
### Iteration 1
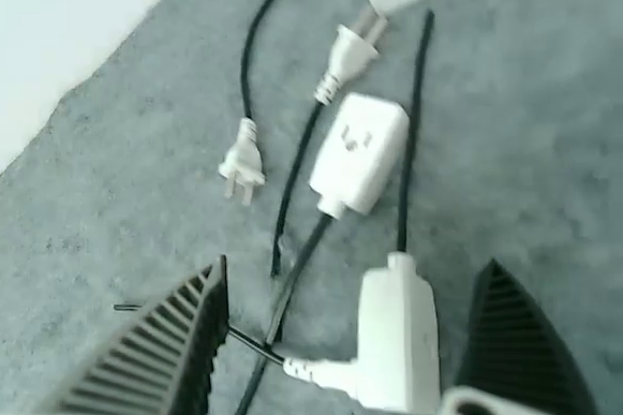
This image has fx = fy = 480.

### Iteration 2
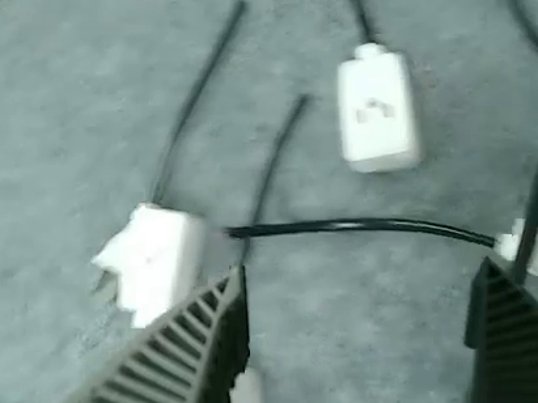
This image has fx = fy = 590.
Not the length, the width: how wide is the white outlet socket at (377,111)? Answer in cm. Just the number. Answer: 3.3
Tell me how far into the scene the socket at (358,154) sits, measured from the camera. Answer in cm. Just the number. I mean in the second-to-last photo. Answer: 21.8
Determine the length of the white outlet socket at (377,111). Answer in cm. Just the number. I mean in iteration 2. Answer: 6.1
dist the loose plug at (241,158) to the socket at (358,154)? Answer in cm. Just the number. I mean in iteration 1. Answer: 7.2
